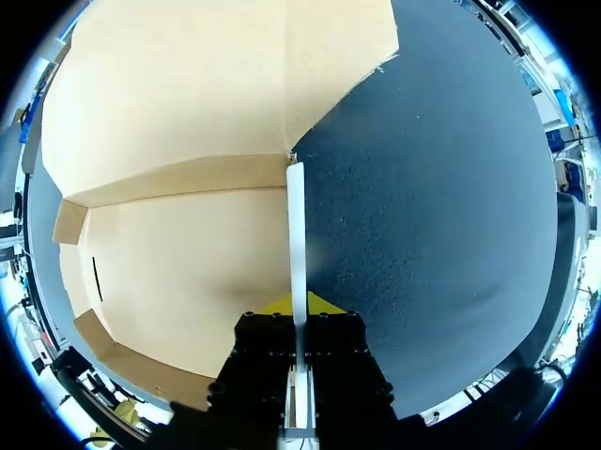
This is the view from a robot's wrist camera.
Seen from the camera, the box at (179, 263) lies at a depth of 10.2 cm.
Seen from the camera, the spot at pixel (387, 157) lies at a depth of 10.2 cm.
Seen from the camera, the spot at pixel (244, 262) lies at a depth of 10.3 cm.
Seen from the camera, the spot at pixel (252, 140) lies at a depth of 9.3 cm.
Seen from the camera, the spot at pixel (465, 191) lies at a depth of 10.3 cm.
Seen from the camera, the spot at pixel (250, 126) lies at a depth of 9.3 cm.
